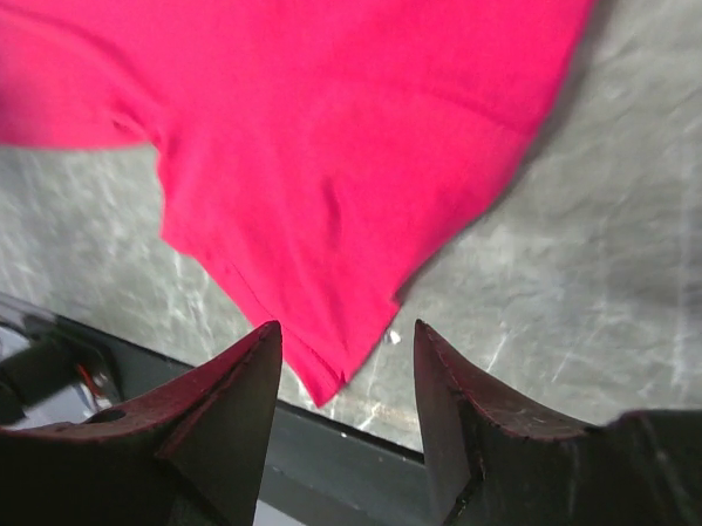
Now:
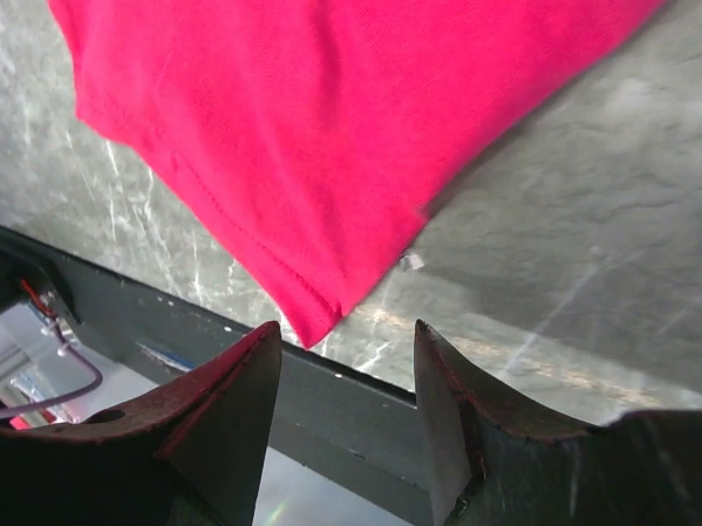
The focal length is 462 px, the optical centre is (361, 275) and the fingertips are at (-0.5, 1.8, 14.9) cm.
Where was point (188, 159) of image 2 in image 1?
[237, 267]
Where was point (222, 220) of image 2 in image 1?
[258, 310]
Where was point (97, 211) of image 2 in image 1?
[158, 305]
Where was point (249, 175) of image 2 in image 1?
[280, 278]
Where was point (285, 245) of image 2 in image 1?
[303, 327]
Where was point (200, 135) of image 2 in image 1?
[249, 251]
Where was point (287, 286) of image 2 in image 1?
[304, 359]
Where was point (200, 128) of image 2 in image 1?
[250, 246]
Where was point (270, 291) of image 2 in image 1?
[291, 363]
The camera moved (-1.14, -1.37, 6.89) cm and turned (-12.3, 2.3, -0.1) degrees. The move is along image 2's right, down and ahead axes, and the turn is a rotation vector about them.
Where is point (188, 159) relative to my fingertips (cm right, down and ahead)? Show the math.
In image 1: (237, 267)
Lens distortion: small, but there's too little parallax to triangulate reliably
Depth ~ 18.2 cm
Right of the camera = (x - centre x) * depth / focal length = (188 - 361) * 18.2 / 462 = -6.8 cm
Down from the camera = (y - centre y) * depth / focal length = (159 - 275) * 18.2 / 462 = -4.6 cm
Offset = (right, down, depth) - fingertips = (-6.8, -4.6, 18.2) - (-0.5, 1.8, 14.9) = (-6.3, -6.4, 3.3) cm
Between the fingers? no
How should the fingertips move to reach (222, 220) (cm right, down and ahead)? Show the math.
In image 1: (258, 310)
Lens distortion: small
Without the rotation = (258, 310) rotated by (12.3, -2.3, 0.1) degrees = (238, 210)
Shift in x = 238 - 222 = 16 px
Pixels from centre = 238 - 361 = -123 px
Depth = (focal length * move right - pixels from centre * move ahead) / shift = (462 * (-1.14) - (-123) * 6.89) / 16 = (-526.68 - (-847.47)) / 16 = 320.79 / 16 = 20.0 cm
Right of the camera = (x - centre x) * depth / focal length = (222 - 361) * 20.0 / 462 = -6.0 cm
Down from the camera = (y - centre y) * depth / focal length = (220 - 275) * 20.0 / 462 = -2.4 cm
Offset = (right, down, depth) - fingertips = (-6.0, -2.4, 20.0) - (-0.5, 1.8, 14.9) = (-5.5, -4.2, 5.1) cm
Between the fingers? no
